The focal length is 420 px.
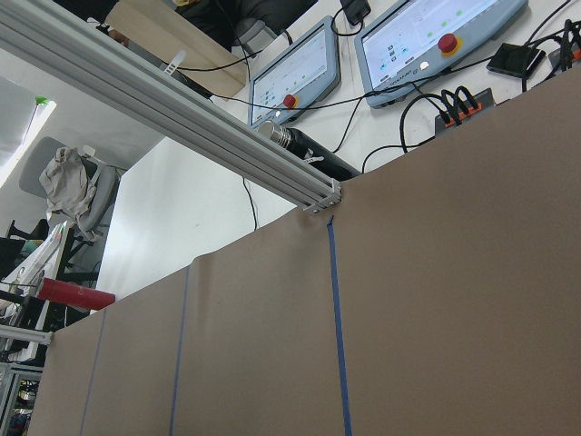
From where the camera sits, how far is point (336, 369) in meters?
0.550

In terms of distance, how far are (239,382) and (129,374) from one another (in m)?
0.391

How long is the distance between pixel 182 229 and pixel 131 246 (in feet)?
1.086

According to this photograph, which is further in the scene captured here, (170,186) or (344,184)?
(170,186)

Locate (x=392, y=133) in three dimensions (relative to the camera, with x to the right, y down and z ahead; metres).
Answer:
(0.184, -0.151, 0.765)

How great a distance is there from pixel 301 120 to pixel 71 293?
0.894 m

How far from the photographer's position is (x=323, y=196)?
64.0 cm

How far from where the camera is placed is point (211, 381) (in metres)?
0.723

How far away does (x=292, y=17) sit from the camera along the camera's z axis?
1.218 meters

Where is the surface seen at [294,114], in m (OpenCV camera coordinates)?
(0.007, -0.235, 0.970)

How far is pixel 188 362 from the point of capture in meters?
0.789

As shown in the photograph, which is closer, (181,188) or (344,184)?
(344,184)

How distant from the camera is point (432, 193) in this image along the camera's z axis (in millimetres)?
538

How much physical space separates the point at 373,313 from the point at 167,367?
1.614 ft

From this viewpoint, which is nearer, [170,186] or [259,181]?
[259,181]

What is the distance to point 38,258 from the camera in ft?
7.152

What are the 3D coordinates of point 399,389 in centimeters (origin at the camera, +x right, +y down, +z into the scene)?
(12.4, 19.7, 47.9)

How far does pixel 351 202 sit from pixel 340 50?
19.49 inches

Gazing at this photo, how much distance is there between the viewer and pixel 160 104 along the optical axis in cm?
46.7

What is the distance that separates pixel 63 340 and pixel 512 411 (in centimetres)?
130.5

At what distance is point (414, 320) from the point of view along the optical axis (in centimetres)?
49.6

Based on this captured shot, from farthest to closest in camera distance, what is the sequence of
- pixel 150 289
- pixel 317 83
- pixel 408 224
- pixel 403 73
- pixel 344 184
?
pixel 150 289 → pixel 317 83 → pixel 403 73 → pixel 344 184 → pixel 408 224

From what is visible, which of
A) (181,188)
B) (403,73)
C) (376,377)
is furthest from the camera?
(181,188)
